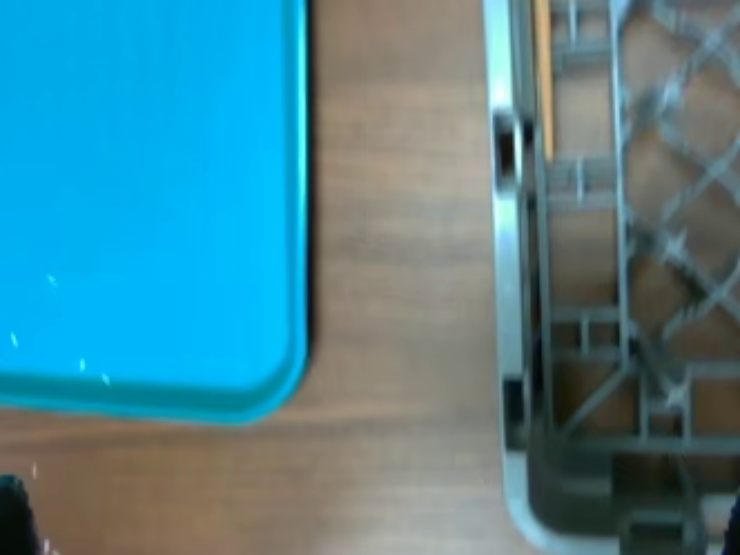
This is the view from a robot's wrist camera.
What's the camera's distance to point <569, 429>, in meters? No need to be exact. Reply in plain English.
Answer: Around 0.34 m.
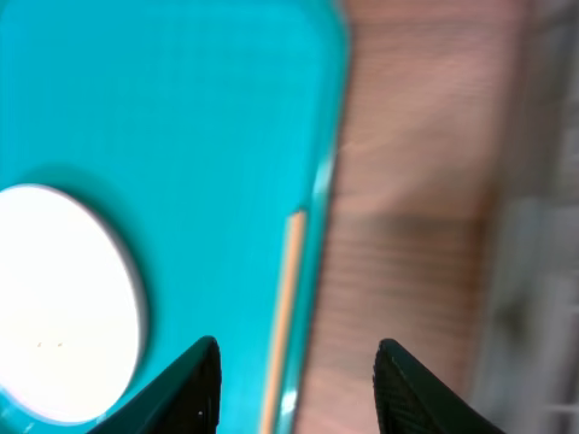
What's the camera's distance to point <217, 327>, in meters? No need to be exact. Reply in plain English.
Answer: Around 0.28 m.
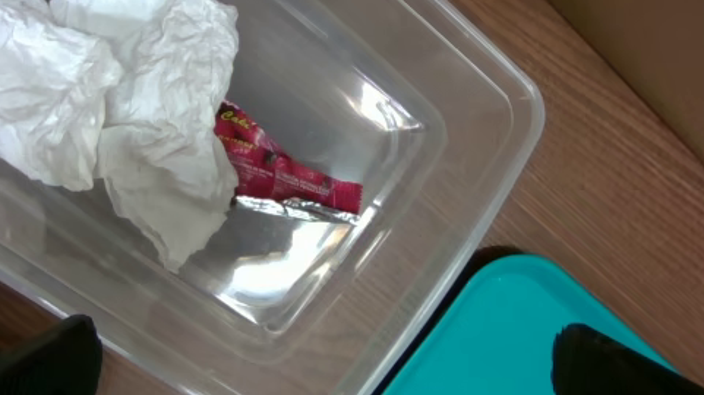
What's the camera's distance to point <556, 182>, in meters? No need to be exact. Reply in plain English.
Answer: Around 0.34 m.
